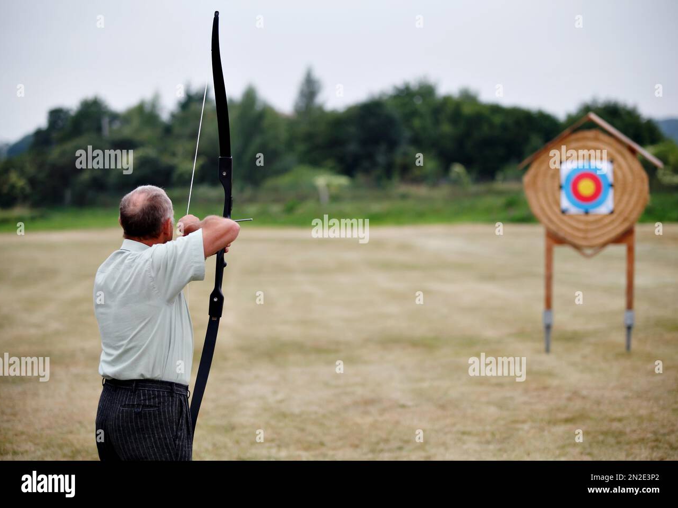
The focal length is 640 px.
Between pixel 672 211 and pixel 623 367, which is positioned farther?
pixel 672 211

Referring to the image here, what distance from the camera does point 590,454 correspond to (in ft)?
13.7

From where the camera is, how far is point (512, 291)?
11533 mm

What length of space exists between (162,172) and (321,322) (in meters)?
16.8

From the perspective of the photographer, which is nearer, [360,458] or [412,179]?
[360,458]

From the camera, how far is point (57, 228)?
2494cm

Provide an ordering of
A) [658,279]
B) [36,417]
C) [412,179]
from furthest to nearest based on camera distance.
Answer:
[412,179]
[658,279]
[36,417]

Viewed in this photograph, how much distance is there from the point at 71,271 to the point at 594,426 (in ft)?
41.2

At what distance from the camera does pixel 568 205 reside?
6768 millimetres

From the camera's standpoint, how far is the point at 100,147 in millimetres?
26005

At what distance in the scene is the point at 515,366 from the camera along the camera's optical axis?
652 centimetres

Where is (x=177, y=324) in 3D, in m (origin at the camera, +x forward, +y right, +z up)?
(2.38, -0.60, -0.26)

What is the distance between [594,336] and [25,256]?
586 inches

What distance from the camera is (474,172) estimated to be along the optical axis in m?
40.5

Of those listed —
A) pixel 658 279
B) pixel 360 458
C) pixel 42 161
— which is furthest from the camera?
pixel 42 161

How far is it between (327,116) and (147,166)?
20.5 m

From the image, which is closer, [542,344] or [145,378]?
[145,378]

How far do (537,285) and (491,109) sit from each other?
1240 inches

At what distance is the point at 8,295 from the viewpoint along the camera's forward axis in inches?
446

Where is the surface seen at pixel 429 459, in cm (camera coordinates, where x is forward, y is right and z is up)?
(417, 59, -135)

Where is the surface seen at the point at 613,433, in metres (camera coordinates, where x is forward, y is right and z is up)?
(4.57, 1.96, -1.29)

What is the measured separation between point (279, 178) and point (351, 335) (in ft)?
95.9

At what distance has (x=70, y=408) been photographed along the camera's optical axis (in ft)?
17.5
